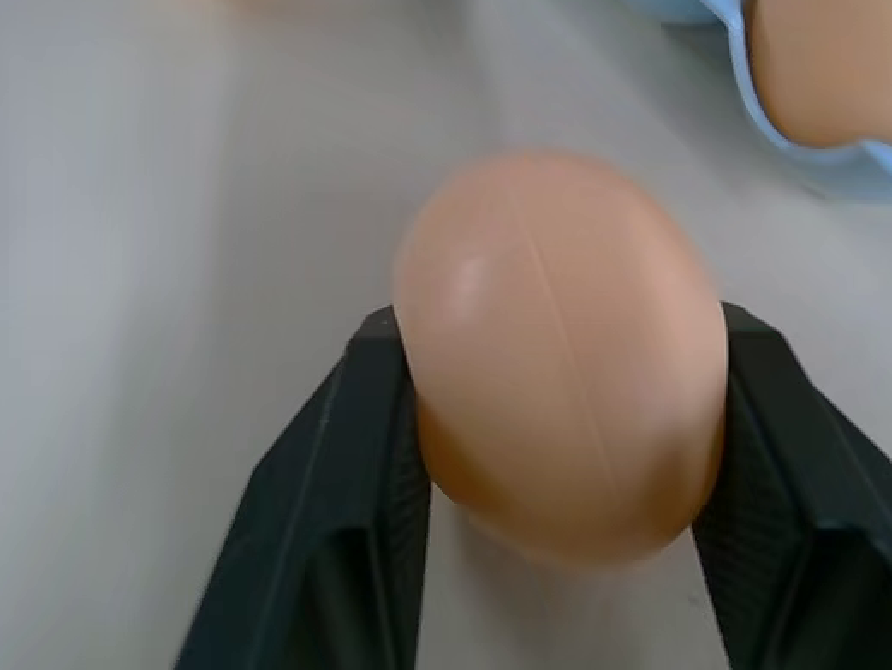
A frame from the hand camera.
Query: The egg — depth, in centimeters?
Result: Roughly 6.6 centimeters.
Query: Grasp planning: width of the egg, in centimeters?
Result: Roughly 3.3 centimeters.
